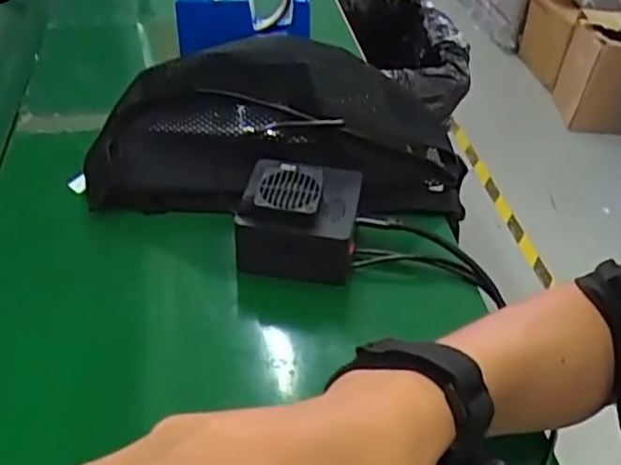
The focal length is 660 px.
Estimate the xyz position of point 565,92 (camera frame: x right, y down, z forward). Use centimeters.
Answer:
(83.4, -45.9, 215.0)

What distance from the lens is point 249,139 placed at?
478 mm

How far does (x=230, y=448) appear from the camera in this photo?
163 mm

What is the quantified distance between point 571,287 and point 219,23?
43.8cm

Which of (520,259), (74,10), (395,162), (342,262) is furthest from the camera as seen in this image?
(520,259)

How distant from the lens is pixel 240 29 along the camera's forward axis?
2.143 ft

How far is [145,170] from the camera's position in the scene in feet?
1.603

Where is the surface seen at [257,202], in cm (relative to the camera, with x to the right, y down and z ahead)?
(-3.4, -1.9, 41.7)

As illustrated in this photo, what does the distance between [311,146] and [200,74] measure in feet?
0.408

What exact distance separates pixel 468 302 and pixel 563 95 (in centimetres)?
191.0

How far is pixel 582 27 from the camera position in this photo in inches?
87.18

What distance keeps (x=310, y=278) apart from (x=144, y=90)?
18.9 cm

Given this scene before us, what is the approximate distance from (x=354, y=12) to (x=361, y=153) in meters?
0.977

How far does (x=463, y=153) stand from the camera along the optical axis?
201.5 cm

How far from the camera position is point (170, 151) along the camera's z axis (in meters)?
0.489

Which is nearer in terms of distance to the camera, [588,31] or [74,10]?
[74,10]

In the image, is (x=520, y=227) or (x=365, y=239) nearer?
(x=365, y=239)

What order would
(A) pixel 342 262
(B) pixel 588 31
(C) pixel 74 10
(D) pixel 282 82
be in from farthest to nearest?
(B) pixel 588 31
(C) pixel 74 10
(D) pixel 282 82
(A) pixel 342 262

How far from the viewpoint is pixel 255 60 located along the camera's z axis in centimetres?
51.8

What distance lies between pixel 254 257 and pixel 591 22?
6.779ft

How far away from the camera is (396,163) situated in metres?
0.485

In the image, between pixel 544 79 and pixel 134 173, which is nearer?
pixel 134 173

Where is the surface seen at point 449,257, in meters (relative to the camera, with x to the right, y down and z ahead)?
(0.095, 0.017, 0.449)
